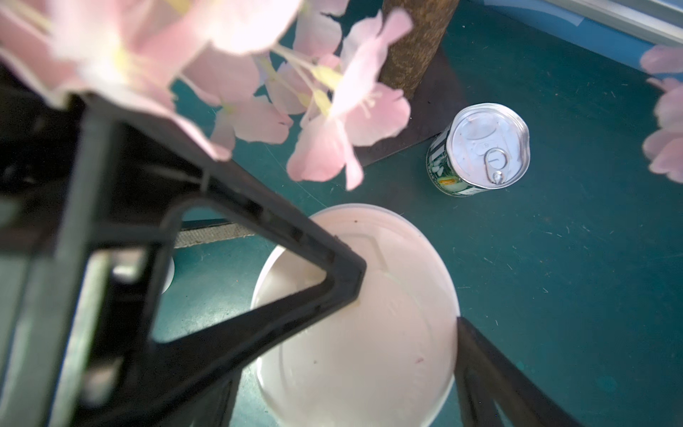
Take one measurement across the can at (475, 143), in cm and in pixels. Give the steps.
Actual size: about 7.2 cm
Edge pixels: (468, 107), (486, 190)
Size in the image = sqrt((486 - 468)^2 + (190 - 107)^2) = 85 px
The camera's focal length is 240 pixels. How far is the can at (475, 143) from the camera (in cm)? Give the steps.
Distance = focal length * actual size / size in the image = 240 * 7.2 / 85 = 20.3 cm
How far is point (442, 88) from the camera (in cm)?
28.8
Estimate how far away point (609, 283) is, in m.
0.26
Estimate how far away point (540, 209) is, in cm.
26.8
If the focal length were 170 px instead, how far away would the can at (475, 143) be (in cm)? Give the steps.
Distance = focal length * actual size / size in the image = 170 * 7.2 / 85 = 14.4 cm
